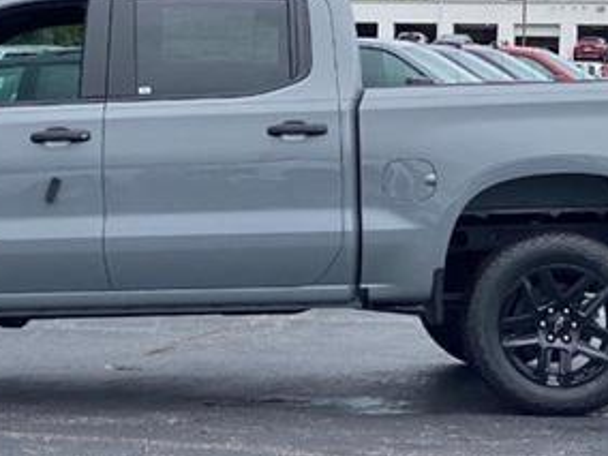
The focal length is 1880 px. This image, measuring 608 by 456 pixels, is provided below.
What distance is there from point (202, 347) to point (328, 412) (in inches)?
90.9

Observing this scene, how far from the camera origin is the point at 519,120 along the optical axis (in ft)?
27.6

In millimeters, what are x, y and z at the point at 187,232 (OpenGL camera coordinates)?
(-514, -20, -8278)

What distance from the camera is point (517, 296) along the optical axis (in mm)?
8584

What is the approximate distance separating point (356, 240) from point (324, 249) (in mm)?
149

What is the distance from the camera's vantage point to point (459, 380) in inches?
380

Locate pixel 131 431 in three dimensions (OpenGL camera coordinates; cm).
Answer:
(-75, -89, -823)

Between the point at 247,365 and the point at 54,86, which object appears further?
the point at 247,365

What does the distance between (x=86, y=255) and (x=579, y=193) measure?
226 centimetres

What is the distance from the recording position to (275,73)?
848 cm

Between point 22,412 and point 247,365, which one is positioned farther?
point 247,365

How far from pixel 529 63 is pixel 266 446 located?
17.3 meters

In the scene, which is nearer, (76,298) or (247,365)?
(76,298)

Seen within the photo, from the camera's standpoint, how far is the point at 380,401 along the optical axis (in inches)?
357

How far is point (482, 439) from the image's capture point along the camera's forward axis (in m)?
8.09

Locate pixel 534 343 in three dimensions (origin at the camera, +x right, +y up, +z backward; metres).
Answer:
(1.03, -0.52, -8.59)

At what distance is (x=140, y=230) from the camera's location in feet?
27.1

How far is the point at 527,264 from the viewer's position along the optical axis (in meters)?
8.50

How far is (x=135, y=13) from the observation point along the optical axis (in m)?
8.55

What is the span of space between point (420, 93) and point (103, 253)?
1584 mm

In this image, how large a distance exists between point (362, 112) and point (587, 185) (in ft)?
3.61
